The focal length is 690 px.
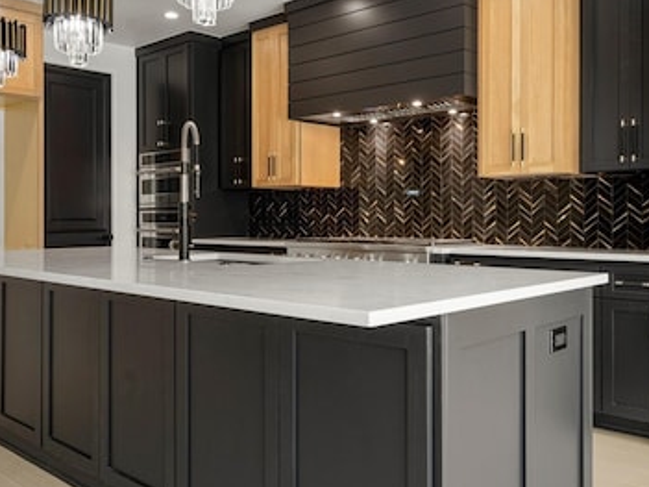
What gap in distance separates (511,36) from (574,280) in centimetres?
234

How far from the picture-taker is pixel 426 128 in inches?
194

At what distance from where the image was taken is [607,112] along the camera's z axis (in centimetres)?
369

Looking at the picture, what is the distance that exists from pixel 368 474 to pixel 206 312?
714 mm

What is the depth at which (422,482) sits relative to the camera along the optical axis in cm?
163

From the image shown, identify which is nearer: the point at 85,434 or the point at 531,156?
the point at 85,434

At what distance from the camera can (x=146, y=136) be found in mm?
6184

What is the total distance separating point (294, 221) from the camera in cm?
592

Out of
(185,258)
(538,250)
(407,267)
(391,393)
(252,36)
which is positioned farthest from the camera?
(252,36)

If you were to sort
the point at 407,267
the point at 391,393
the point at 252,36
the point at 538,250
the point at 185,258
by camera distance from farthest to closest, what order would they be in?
the point at 252,36 → the point at 538,250 → the point at 185,258 → the point at 407,267 → the point at 391,393

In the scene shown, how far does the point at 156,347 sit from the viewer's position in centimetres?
233

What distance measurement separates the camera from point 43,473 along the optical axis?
9.83 feet

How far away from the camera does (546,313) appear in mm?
2013

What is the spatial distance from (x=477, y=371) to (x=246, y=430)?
704 mm

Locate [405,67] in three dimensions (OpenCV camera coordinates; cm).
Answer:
(52, -113, 435)

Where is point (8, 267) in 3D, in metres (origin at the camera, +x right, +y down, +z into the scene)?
(-1.28, 0.10, 2.78)

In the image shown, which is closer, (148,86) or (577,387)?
(577,387)

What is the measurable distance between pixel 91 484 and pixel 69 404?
1.07 feet

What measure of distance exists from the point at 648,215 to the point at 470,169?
1.22m

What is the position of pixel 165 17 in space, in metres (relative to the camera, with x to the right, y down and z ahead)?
(-1.25, -1.78, 5.32)

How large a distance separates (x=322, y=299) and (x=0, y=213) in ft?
15.4

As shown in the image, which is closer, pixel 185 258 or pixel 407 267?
pixel 407 267

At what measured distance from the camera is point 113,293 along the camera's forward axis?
253cm
